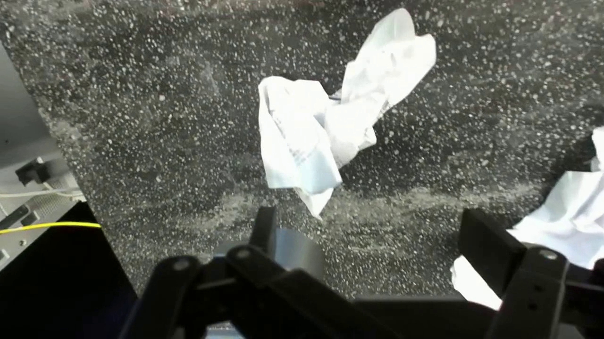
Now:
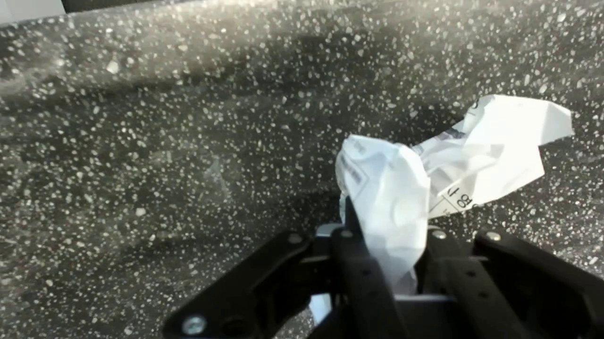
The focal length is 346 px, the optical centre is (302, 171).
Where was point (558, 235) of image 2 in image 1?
[458, 141]
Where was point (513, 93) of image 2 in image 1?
[417, 25]
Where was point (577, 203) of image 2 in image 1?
[473, 116]
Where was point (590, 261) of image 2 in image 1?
[485, 163]
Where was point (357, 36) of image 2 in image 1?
out of view
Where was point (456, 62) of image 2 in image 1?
out of view
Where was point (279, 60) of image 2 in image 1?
out of view
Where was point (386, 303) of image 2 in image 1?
on the gripper
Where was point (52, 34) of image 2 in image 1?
out of view
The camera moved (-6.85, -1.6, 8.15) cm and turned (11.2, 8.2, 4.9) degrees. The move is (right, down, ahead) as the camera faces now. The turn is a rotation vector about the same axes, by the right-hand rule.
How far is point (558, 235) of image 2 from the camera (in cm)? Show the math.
Match in image 1: (458, 141)
Lens distortion: small
With the camera's turn undone = (458, 141) rotated by (-11.2, -8.2, -4.9) degrees = (401, 198)
Parallax in x = 401 - 558 = -157 px
Pixels from centre = 401 - 302 = 99 px
Depth = (focal length × move right - pixels from centre × move ahead) / parallax = (346 × (-6.85) - 99 × 8.15) / (-157) = (-2370.1 - 806.85) / (-157) = -3176.95 / (-157) = 20.2 cm
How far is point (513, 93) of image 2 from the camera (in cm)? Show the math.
Match in image 1: (417, 25)
Lens distortion: small
With the camera's turn undone = (417, 25) rotated by (-11.2, -8.2, -4.9) degrees = (350, 97)
Parallax in x = 350 - 513 = -163 px
Pixels from centre = 350 - 302 = 48 px
Depth = (focal length × move right - pixels from centre × move ahead) / parallax = (346 × (-6.85) - 48 × 8.15) / (-163) = (-2370.1 - 391.2) / (-163) = -2761.3 / (-163) = 16.9 cm
